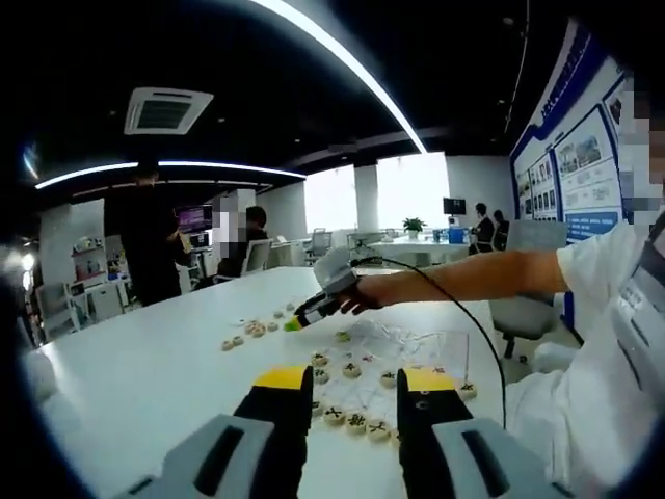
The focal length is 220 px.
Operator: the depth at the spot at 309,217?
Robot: 5.929 metres
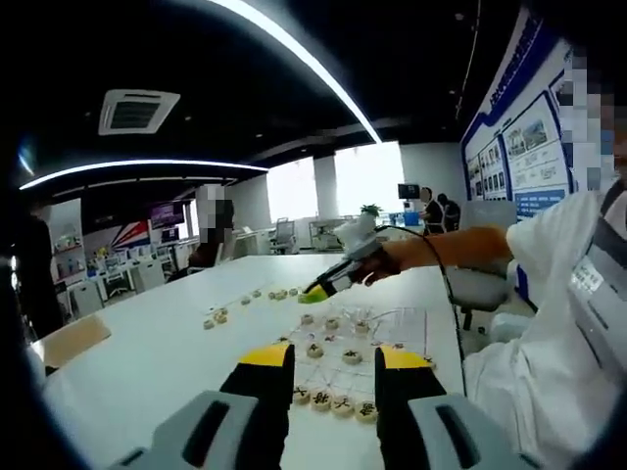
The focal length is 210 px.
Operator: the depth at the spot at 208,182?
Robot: 5.353 metres
